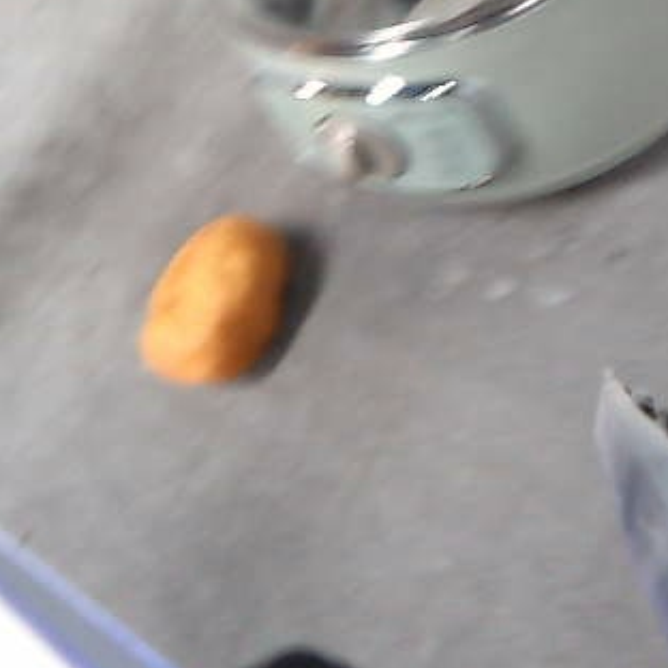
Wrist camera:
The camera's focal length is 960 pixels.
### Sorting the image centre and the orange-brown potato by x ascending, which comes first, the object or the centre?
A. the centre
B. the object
B

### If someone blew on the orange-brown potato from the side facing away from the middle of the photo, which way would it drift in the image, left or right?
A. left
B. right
B

